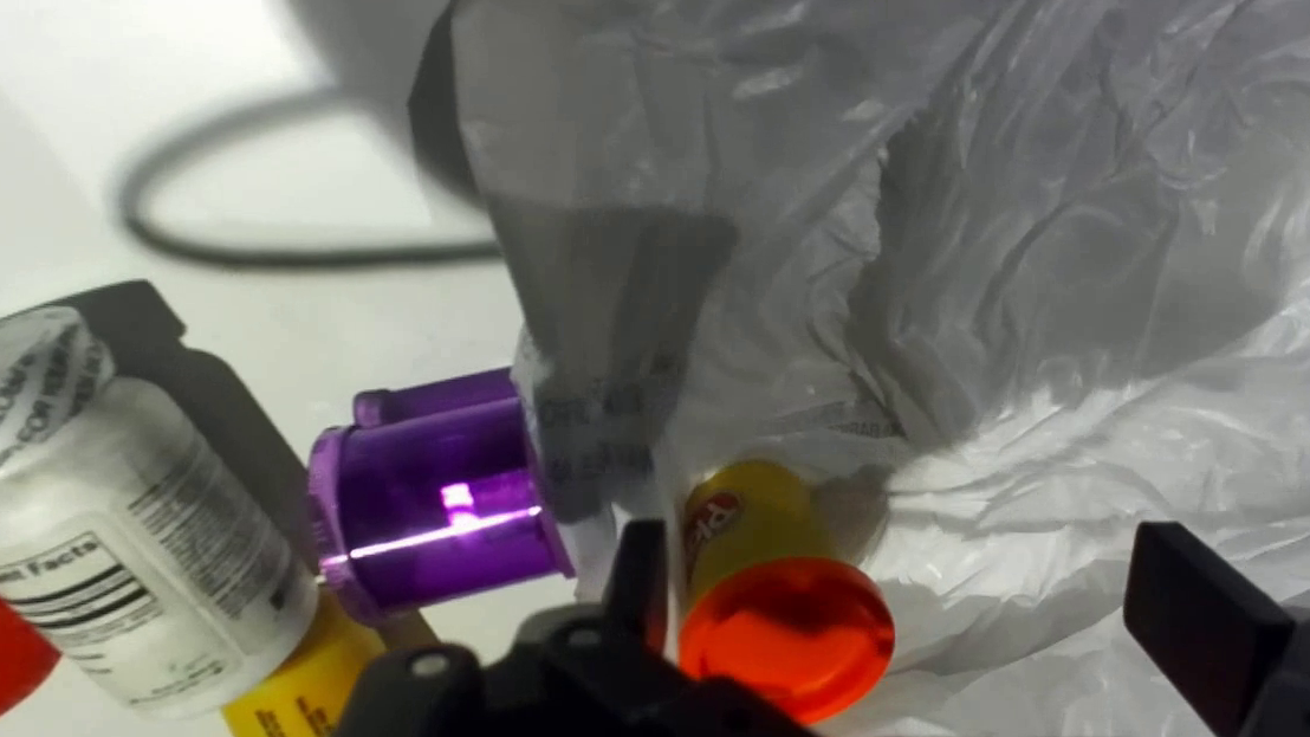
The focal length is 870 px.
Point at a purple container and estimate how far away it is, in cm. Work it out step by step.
Pixel: (440, 484)
Endpoints: (317, 523), (531, 465)
Apparent size = sqrt((531 - 317)^2 + (523 - 465)^2) = 222 px
Physical size: about 4.6 cm
Depth = focal length * physical size / apparent size = 870 * 4.6 / 222 = 18.0 cm
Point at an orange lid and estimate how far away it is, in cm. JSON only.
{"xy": [792, 639], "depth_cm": 20.0}
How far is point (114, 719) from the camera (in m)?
0.253
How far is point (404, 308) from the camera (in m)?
0.200
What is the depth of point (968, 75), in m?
0.191
